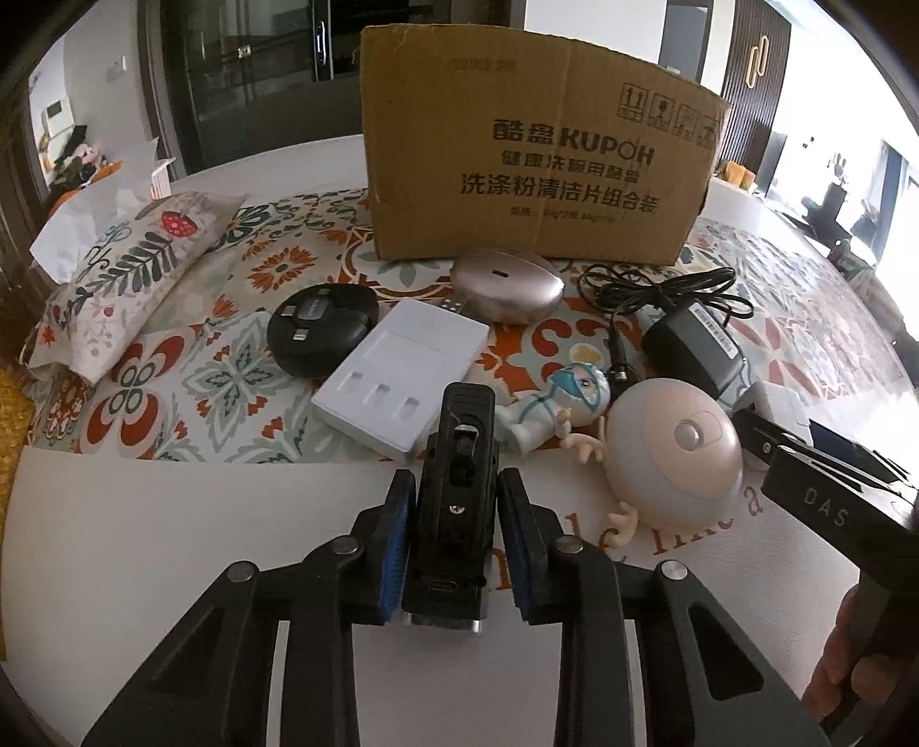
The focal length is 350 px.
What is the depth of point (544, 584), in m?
0.069
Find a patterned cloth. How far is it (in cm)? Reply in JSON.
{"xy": [199, 390], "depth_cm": 15.7}
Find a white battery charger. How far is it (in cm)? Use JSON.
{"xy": [384, 395], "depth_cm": 14.1}
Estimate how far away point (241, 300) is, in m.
0.201
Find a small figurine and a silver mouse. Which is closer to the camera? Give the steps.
Small figurine: pixel (575, 397), depth: about 13.4 cm
Silver mouse: pixel (505, 286), depth: about 17.1 cm
Compare the depths: 13.4 < 17.1
Closer: small figurine
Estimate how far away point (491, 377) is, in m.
0.168
